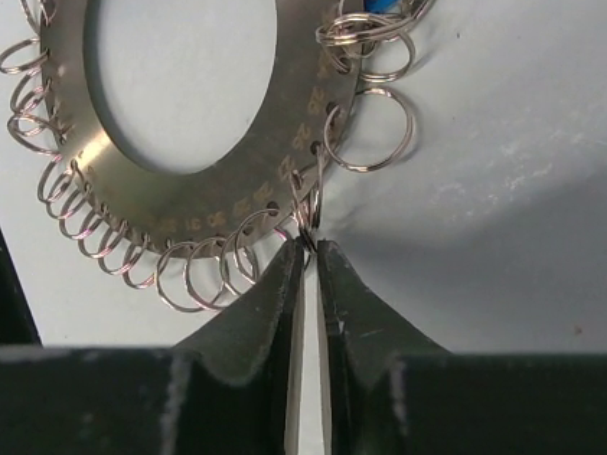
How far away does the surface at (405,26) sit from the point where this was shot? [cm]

13.5 cm.

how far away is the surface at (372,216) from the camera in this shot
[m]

0.149 m.

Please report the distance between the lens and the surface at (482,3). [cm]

12.6 cm.

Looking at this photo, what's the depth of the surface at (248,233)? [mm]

169 mm.

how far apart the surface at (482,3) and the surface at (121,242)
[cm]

14.6 cm.

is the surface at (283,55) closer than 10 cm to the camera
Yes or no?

No.

